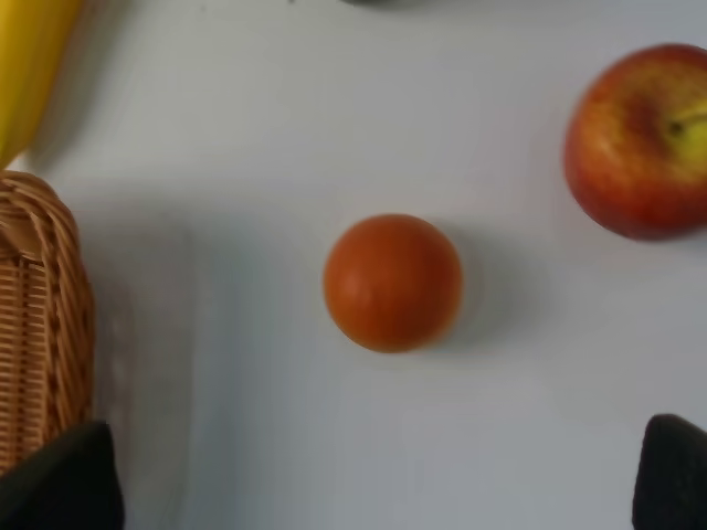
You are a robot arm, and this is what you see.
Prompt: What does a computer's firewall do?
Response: It filters network traffic to block unwanted connections.

Prompt: camera distance: the round orange-red fruit at (392,282) less than the spot at (399,123)? Return a boolean.
Response: true

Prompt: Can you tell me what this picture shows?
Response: It shows a round orange-red object on a white surface, with a red and yellow apple, part of a wicker basket and a yellow object around it, and dark gripper fingers at the lower edges.

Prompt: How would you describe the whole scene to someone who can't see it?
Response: A camera looks down on a pale, smooth surface with a round orange-red item near the middle and a red and yellow apple towards the upper right. Along the left side are part of a woven brown basket and something bright yellow. Two dark gripper tips poke in at the bottom corners.

